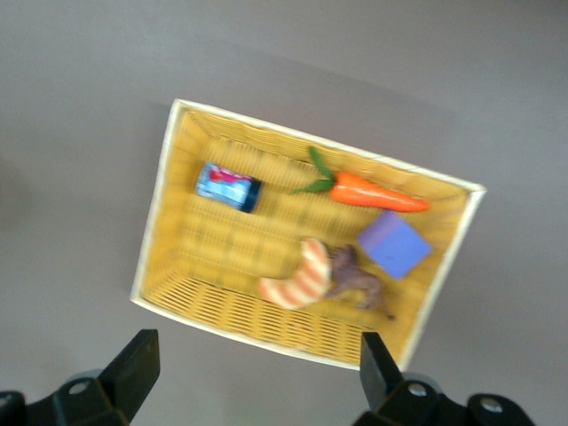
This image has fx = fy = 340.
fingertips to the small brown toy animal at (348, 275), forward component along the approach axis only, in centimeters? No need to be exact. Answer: 31 cm
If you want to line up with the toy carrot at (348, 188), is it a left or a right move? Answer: Right
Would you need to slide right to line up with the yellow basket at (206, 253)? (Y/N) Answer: N
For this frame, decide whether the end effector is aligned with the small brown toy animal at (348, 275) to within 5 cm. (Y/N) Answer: N
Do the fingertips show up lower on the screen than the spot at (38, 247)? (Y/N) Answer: Y
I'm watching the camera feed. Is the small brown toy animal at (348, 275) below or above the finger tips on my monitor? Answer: Above
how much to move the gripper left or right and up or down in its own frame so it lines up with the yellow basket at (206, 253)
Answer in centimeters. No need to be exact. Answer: Left 10 cm, down 4 cm
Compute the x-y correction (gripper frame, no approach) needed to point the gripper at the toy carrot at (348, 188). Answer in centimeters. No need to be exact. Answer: Right 9 cm, up 6 cm
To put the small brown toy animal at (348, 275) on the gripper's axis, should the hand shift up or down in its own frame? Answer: Down
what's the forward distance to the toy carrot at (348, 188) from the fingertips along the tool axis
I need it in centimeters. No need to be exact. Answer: 29 cm
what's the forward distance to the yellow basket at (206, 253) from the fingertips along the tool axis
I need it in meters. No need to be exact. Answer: 0.34 m
